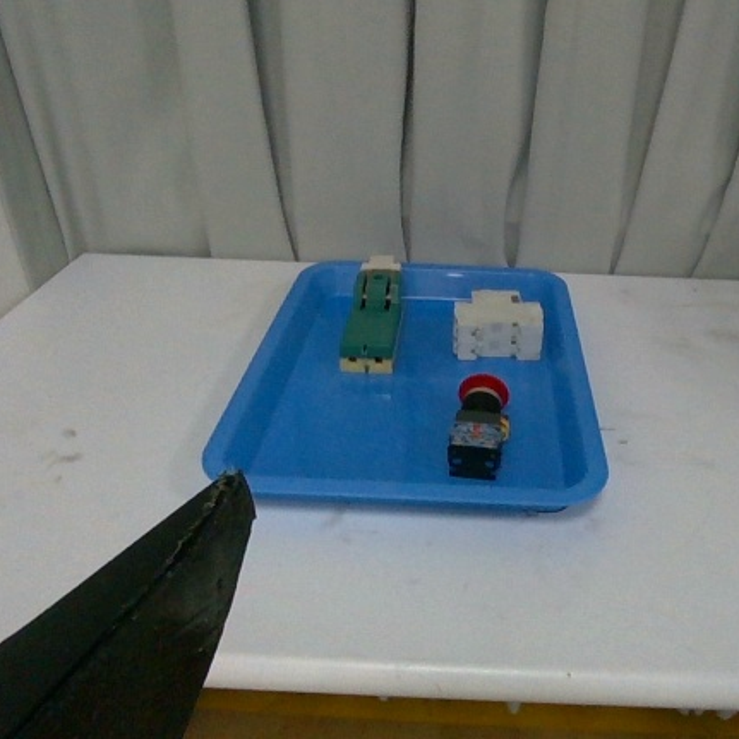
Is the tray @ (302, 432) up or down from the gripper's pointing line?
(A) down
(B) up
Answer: A
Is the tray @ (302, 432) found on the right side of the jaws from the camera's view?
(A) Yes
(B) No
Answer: B
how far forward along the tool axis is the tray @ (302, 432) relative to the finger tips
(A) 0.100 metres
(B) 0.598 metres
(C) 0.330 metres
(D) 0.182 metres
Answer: C
